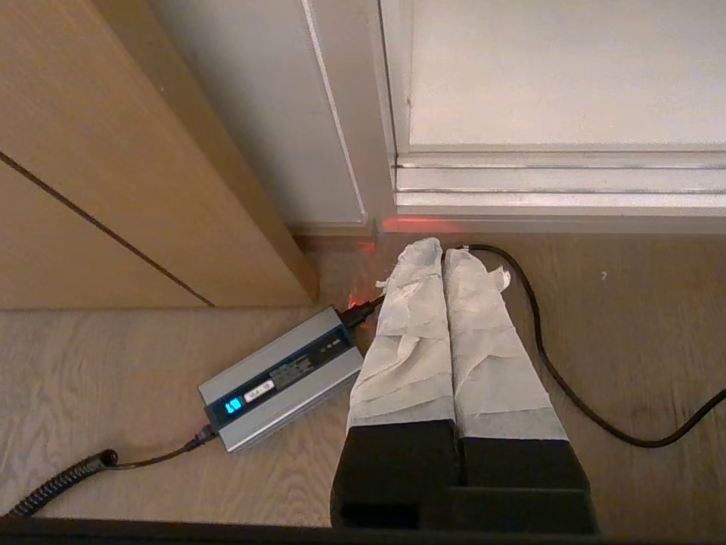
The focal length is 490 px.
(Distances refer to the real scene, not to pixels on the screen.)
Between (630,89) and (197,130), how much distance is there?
0.69 metres

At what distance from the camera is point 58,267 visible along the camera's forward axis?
0.63 m

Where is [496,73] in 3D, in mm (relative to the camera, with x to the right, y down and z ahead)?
(217, -323, 790)

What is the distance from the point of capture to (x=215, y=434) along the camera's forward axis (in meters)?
0.69

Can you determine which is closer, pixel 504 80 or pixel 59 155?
pixel 59 155

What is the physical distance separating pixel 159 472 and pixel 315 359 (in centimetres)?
27.8

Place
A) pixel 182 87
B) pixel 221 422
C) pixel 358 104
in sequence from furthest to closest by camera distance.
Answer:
pixel 221 422 > pixel 358 104 > pixel 182 87

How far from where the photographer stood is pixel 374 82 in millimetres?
485

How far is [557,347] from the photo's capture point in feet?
2.30

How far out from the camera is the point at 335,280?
0.78m

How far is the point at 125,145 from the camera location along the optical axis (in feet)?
1.25

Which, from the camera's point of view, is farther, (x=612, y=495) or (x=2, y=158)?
(x=612, y=495)

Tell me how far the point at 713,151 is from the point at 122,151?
2.560 feet

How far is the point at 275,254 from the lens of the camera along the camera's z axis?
1.873 ft

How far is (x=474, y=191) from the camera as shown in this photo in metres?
0.73

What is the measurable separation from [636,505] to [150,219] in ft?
2.22

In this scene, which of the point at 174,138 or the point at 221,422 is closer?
the point at 174,138

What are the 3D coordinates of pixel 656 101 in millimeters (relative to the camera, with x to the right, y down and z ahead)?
(456, -265, 739)

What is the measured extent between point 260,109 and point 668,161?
1.951ft

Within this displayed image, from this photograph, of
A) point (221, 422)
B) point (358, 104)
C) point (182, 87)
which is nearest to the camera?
point (182, 87)

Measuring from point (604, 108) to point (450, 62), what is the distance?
25.6 centimetres

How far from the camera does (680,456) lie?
629 mm

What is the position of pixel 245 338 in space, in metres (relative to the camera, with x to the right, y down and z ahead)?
(-0.179, 0.101, 0.766)
